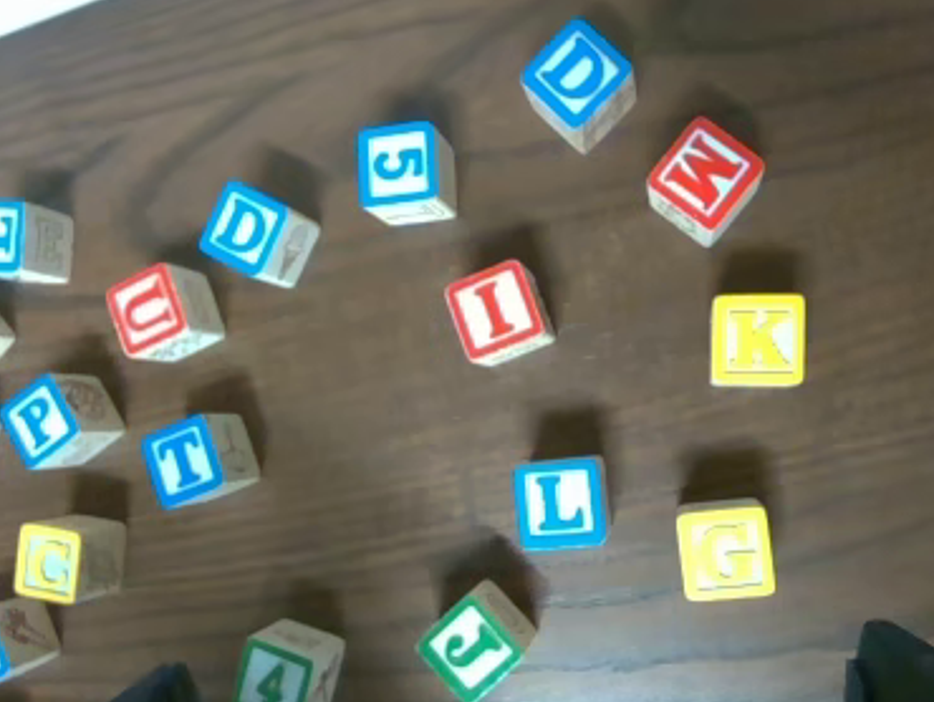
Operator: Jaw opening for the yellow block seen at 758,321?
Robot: 1.2 in.
